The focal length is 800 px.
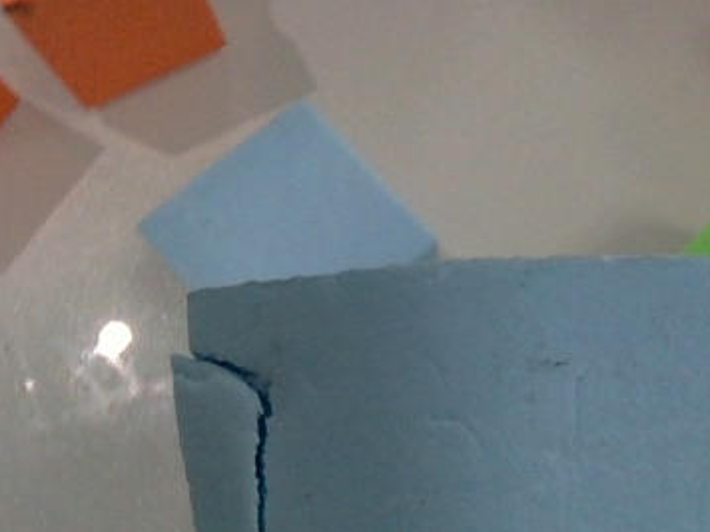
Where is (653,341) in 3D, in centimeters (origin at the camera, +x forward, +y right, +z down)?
(5.8, 2.3, 0.6)

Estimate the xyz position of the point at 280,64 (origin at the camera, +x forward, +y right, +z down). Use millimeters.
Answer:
(308, -27, -75)

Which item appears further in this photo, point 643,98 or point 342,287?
point 643,98

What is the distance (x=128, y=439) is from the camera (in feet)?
0.868

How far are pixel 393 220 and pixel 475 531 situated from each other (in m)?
0.159

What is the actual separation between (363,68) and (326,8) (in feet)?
0.101

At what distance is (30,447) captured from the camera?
26.8 cm

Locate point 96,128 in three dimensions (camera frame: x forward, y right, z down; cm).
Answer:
(30.8, -9.5, -5.1)

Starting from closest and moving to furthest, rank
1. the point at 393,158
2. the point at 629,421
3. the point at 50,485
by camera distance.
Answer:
1. the point at 629,421
2. the point at 50,485
3. the point at 393,158

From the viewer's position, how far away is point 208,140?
30.0cm

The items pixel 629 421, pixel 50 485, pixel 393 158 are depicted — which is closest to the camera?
pixel 629 421

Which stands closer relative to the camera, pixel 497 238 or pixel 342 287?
pixel 342 287

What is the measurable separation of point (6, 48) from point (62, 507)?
179 mm

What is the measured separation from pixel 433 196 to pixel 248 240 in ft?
0.291

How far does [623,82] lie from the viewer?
28.9 centimetres

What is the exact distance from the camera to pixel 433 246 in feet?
0.688

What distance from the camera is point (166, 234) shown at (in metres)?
0.219

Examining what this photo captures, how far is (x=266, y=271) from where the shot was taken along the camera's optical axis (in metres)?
0.211

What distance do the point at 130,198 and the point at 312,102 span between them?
74 mm

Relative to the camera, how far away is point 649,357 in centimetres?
5.8

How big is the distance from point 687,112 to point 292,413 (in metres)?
0.262

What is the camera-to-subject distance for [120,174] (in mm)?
300
